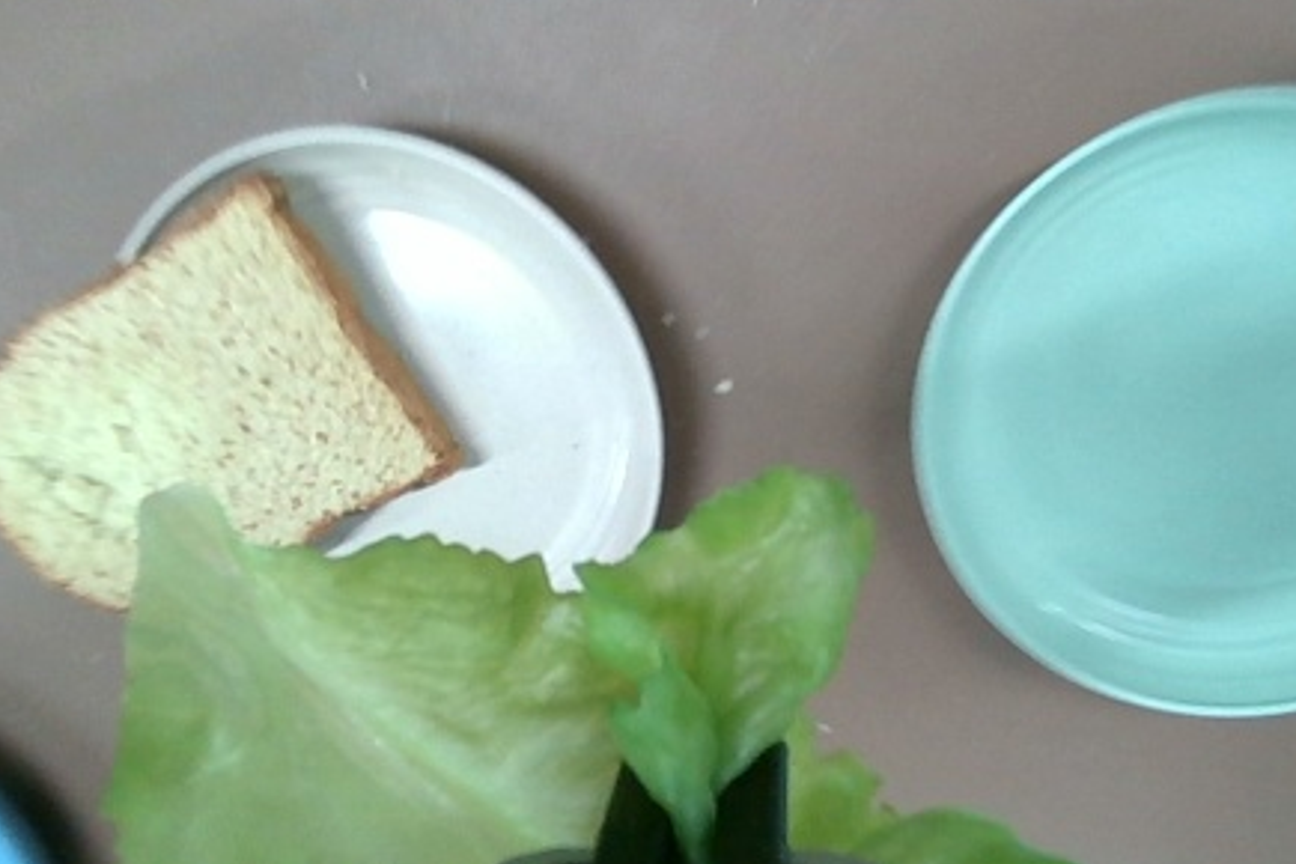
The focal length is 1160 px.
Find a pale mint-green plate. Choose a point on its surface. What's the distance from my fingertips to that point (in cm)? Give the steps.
Where the fingertips would meet: pixel (711, 808), depth ~ 16.4 cm
Pale mint-green plate: pixel (1261, 397), depth ~ 36.7 cm
Forward = object depth - fingertip depth = 36.7 - 16.4 = 20.3 cm
Right of the fingertips ~ 16.2 cm
Down from the fingertips ~ -5.7 cm
Distance = sqrt(forward**2 + right**2 + down**2) = sqrt(20.3**2 + 16.2**2 + (-5.7)**2) = 26.6 cm
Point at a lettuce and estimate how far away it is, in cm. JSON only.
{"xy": [400, 713], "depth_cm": 15.8}
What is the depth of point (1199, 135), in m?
0.338
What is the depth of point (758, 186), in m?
0.373
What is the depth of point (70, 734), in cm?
46.8
